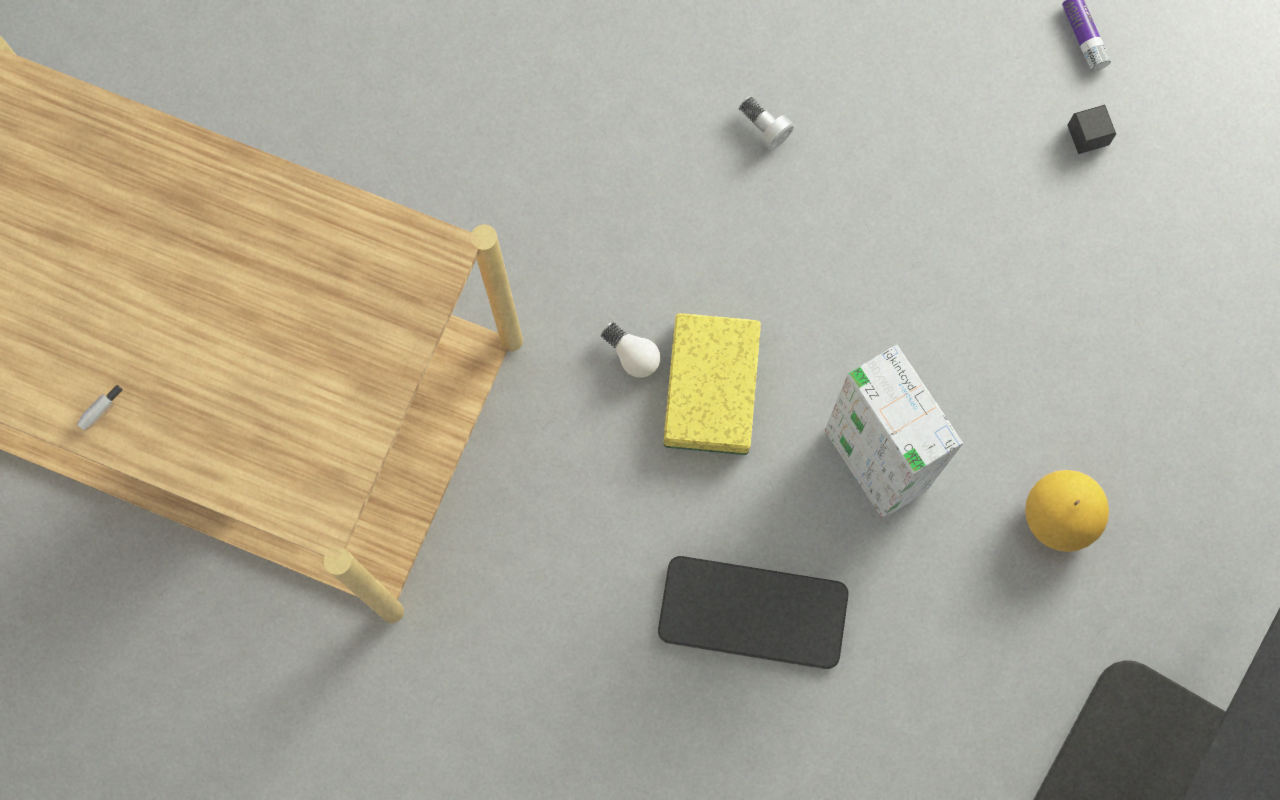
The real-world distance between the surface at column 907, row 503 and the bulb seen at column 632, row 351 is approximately 0.8 ft.
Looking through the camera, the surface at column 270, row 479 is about 4.0 ft away.
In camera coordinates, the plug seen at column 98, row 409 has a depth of 4.0 ft.
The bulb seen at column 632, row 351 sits 4.8 ft from the camera.
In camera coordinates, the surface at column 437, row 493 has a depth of 4.8 ft.
